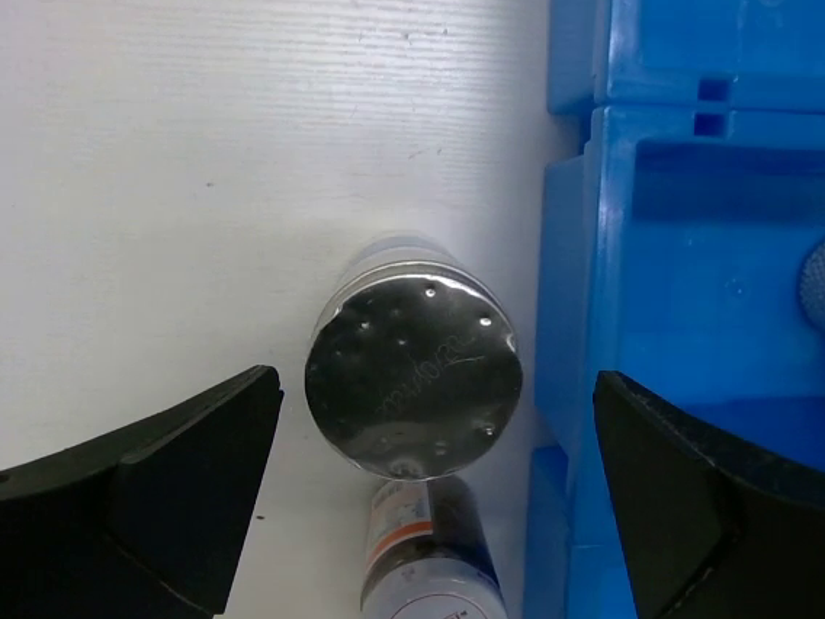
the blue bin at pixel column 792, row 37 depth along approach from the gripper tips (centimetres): 21
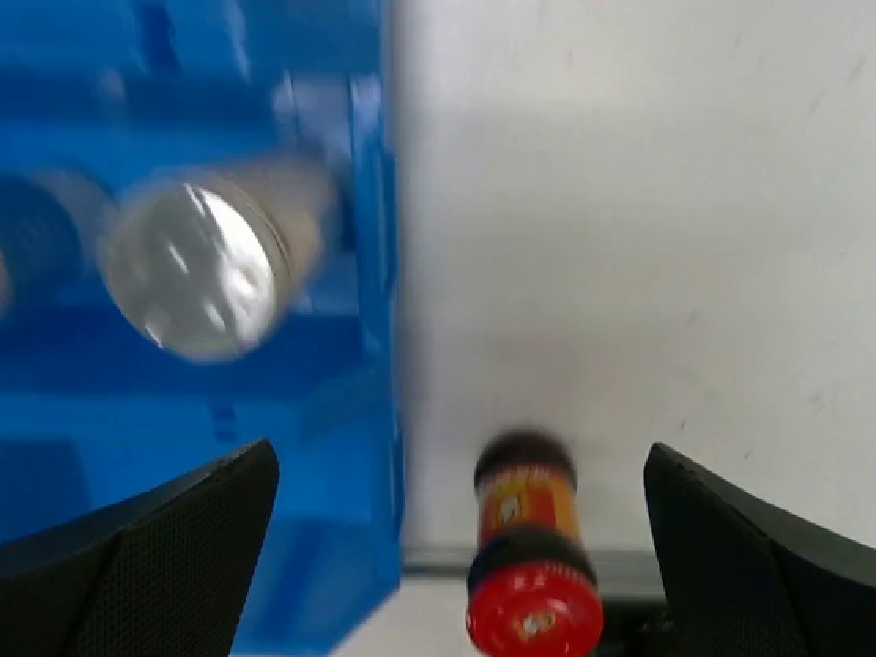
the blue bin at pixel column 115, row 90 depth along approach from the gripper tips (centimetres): 23
